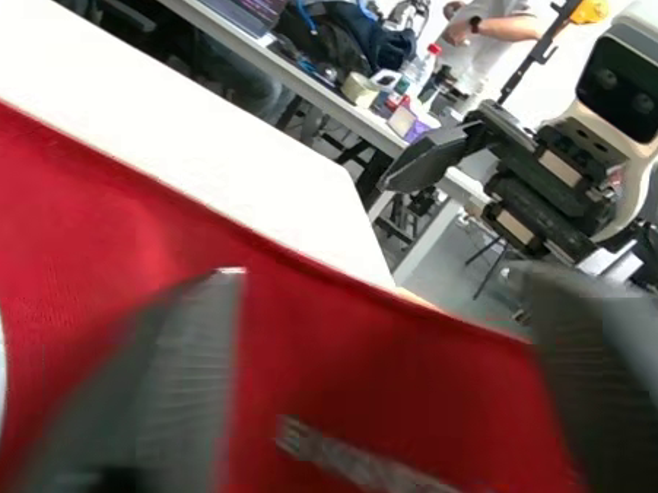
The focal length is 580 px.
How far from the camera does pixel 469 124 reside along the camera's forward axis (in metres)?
0.26

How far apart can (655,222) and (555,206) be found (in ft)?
0.32

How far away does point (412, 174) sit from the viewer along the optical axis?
0.775 feet

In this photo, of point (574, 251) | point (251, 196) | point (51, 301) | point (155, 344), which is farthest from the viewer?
point (251, 196)

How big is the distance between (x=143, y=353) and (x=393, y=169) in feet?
0.56

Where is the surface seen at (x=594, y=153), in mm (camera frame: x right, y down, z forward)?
(116, -40, 247)

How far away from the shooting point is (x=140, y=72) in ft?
1.61

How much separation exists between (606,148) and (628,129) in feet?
0.04

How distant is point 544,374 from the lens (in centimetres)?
9.2

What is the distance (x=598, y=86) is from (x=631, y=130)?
0.91 inches

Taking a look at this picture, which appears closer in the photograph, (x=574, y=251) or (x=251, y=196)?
(x=574, y=251)

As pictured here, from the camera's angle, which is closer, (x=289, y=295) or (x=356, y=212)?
(x=289, y=295)

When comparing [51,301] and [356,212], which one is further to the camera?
[356,212]

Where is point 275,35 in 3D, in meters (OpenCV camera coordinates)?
(-0.124, -0.485, 1.295)

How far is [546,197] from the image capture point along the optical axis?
26.0cm

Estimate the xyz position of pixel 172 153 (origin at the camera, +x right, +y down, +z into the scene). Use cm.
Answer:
(-10.9, -6.5, 39.4)

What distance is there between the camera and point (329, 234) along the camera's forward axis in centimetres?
44.5

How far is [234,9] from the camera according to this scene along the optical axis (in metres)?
1.26

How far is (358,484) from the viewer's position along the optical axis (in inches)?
3.86

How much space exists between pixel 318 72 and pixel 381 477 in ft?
4.02

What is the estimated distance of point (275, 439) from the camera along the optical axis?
99mm

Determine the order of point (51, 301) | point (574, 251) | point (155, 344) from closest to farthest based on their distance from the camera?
point (155, 344), point (51, 301), point (574, 251)

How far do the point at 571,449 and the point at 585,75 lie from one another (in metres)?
0.20
